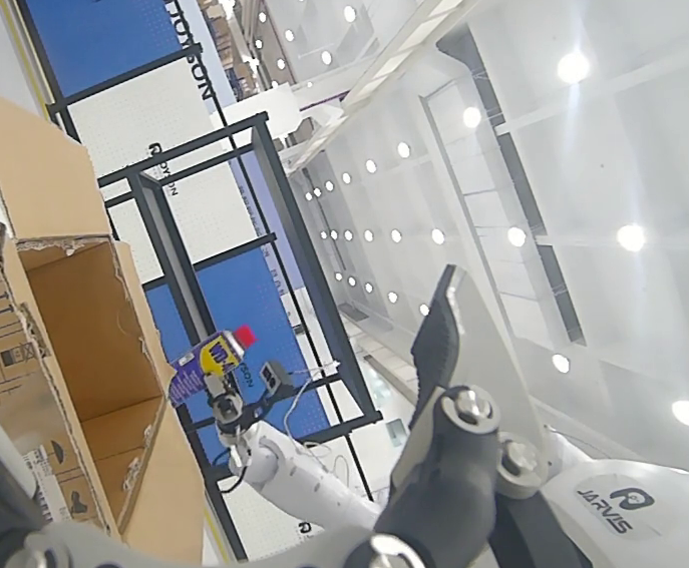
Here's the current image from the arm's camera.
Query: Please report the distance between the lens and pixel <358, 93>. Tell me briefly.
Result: It's roughly 5.74 m from the lens.
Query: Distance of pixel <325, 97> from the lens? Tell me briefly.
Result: Looks like 5.69 m.
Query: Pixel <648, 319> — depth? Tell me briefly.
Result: 5.09 m or so.
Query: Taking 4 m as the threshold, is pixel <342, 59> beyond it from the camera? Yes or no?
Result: yes
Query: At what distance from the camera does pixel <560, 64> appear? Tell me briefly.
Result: Roughly 4.70 m from the viewpoint.
